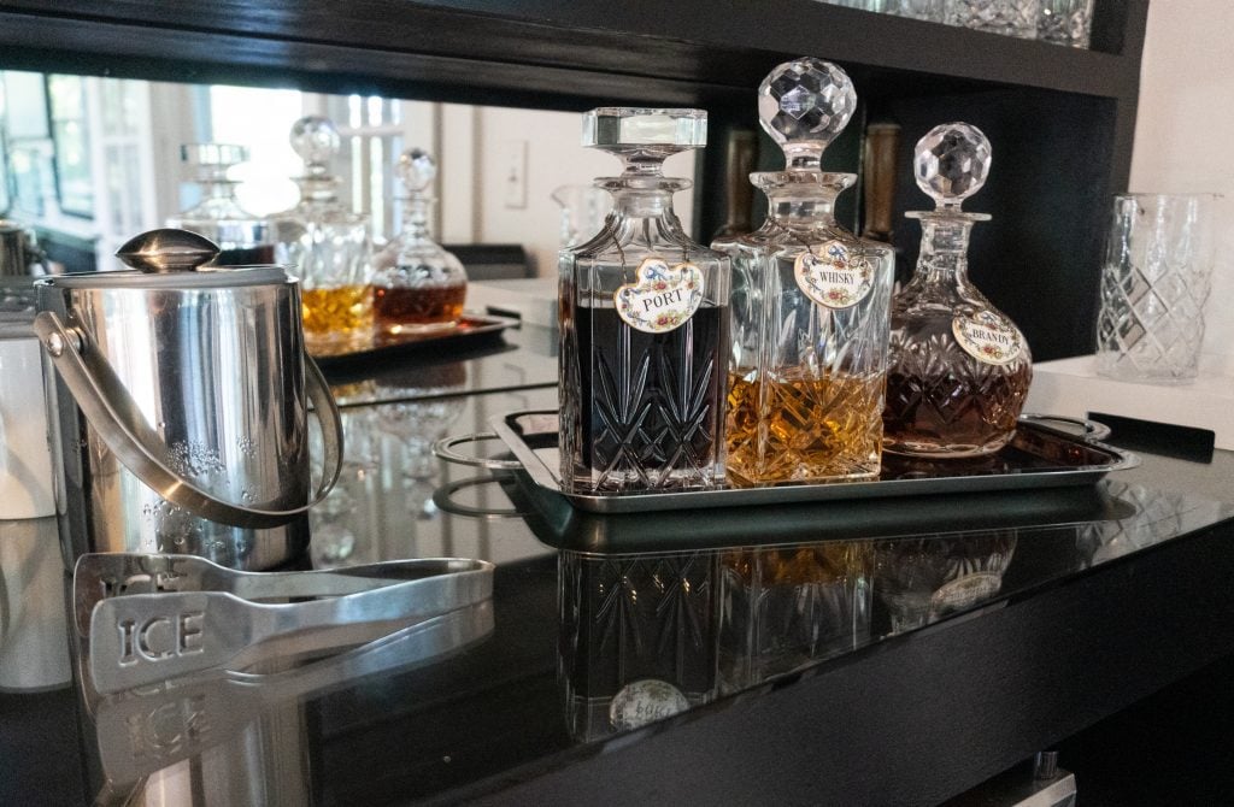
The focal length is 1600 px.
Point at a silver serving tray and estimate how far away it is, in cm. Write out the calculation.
Location: (898, 473)
Edge pixels: (523, 469), (1135, 464)
Span in the image = √((1135 − 523)² + (469 − 464)²) = 612 px
True span ≈ 40.6 cm
Depth = focal length × true span / span in the image = 1600 × 40.6 / 612 = 106.1 cm
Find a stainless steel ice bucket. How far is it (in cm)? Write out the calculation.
Location: (183, 407)
Edge pixels: (125, 245), (240, 567)
Span in the image = √((240 − 125)² + (567 − 245)²) = 342 px
True span ≈ 18.0 cm
Depth = focal length × true span / span in the image = 1600 × 18.0 / 342 = 84.2 cm
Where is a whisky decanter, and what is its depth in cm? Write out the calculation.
Location: (805, 302)
Edge pixels: (805, 481), (809, 58)
Span in the image = √((809 − 805)² + (481 − 58)²) = 423 px
True span ≈ 26.9 cm
Depth = focal length × true span / span in the image = 1600 × 26.9 / 423 = 101.7 cm
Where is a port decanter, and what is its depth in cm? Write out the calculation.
Location: (645, 325)
Edge pixels: (640, 493), (645, 111)
Span in the image = √((645 − 640)² + (493 − 111)²) = 382 px
True span ≈ 22.6 cm
Depth = focal length × true span / span in the image = 1600 × 22.6 / 382 = 94.7 cm
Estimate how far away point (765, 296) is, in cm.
101.7
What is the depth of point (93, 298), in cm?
81.6
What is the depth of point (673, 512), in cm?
97.8
